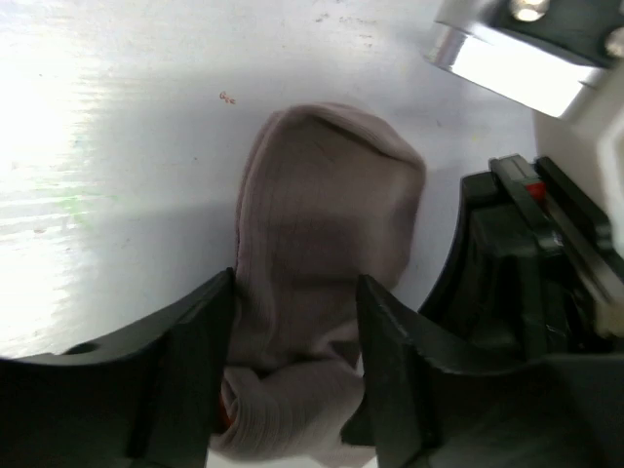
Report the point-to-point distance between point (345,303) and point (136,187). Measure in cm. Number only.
9.5

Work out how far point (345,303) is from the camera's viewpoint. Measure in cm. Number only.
16.7

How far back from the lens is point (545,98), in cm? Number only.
8.8

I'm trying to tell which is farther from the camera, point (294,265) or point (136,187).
point (294,265)

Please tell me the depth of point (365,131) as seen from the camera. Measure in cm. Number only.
14.9

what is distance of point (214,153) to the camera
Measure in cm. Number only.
14.1

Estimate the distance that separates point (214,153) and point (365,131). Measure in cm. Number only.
5.9

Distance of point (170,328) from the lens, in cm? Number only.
8.9

